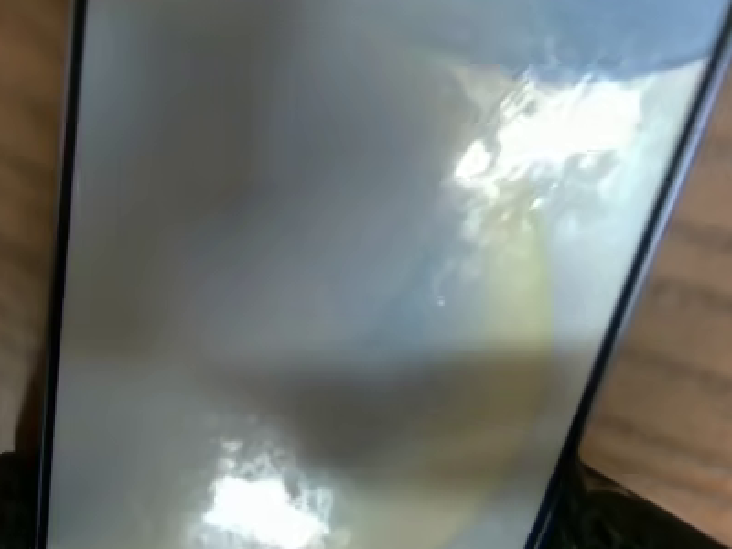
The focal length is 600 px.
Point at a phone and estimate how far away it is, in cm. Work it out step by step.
Position in the image: (332, 277)
Endpoints: (57, 276), (645, 276)
Apparent size = 645 - 57 = 588 px
Physical size ≈ 8.6 cm
Depth = focal length · physical size / apparent size = 600 · 8.6 / 588 = 8.8 cm
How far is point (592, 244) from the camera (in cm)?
8.3
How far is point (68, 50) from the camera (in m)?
0.08
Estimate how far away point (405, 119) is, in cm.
7.8
